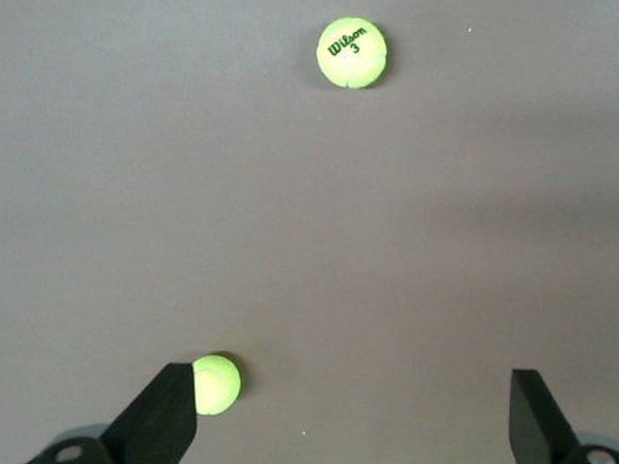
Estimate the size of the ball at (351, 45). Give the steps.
True size ~ 6.6 cm
Endpoints: (351, 17), (351, 87)
Size in the image = 87 - 17 = 70 px
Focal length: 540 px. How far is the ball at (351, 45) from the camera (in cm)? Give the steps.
Depth = focal length * true size / size in the image = 540 * 6.6 / 70 = 50.9 cm
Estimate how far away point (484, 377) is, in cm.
65.5
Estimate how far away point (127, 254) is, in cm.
63.3
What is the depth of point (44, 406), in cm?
69.0
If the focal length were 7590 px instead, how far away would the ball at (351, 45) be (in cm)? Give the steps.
Depth = focal length * true size / size in the image = 7590 * 6.6 / 70 = 715.6 cm
